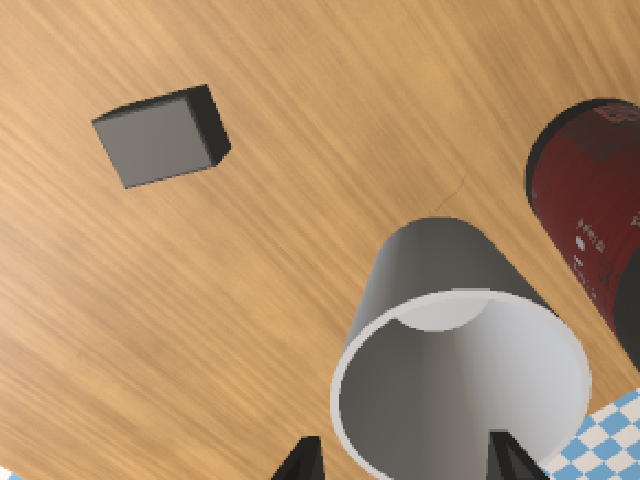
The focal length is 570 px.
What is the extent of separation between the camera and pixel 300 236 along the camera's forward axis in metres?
0.269

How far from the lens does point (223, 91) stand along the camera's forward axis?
24.9cm

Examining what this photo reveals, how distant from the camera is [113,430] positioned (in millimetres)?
323

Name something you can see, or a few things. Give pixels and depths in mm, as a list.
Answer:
- cup [454,364]: 253 mm
- block [163,137]: 227 mm

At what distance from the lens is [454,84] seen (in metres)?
0.238

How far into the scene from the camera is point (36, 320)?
29.9 centimetres

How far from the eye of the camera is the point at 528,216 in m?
0.254

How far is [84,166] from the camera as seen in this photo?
0.267 m
